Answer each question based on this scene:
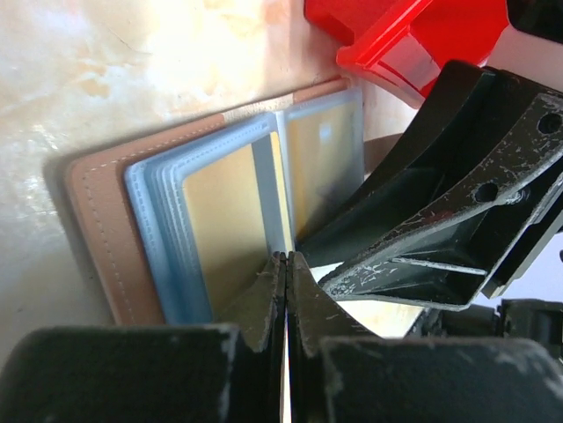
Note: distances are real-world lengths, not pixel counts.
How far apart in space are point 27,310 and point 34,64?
57 millimetres

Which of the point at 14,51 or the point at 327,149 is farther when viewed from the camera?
the point at 327,149

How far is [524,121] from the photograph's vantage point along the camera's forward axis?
14.5 centimetres

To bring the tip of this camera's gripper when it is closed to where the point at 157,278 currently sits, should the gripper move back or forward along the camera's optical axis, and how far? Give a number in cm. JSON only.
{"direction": "back", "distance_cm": 3.7}

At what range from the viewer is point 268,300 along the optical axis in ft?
0.311

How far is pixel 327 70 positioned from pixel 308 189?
0.065 metres

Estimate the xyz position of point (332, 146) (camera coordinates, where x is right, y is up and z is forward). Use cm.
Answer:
(2.6, 3.4, 19.8)

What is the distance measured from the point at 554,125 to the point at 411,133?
5.9cm

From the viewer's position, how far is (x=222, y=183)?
12.9 cm

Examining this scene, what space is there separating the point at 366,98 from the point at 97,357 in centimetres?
23.8

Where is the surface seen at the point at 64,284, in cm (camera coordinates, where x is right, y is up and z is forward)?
(-5.5, -1.8, 9.6)

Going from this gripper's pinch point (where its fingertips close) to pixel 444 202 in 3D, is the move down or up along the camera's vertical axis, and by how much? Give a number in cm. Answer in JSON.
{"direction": "up", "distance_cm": 2.3}

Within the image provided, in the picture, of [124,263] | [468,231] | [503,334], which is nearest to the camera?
[124,263]

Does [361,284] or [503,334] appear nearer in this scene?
[361,284]

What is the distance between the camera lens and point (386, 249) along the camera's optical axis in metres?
0.155

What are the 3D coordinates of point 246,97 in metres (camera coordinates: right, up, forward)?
(-0.013, 0.044, 0.148)

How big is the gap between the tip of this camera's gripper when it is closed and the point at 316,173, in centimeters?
5.7

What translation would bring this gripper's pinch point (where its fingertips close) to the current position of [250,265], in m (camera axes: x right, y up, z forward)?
(-0.014, -0.001, -0.003)

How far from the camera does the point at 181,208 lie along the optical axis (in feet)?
0.375

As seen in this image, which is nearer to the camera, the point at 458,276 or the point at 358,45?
the point at 358,45

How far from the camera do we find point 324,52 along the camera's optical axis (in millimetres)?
193

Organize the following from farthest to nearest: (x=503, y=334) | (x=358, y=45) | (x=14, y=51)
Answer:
1. (x=503, y=334)
2. (x=358, y=45)
3. (x=14, y=51)

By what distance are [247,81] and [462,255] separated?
0.403 feet

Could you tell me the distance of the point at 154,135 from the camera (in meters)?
0.112

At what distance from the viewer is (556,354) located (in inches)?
16.25

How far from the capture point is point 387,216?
18.9cm

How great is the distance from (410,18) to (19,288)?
156 millimetres
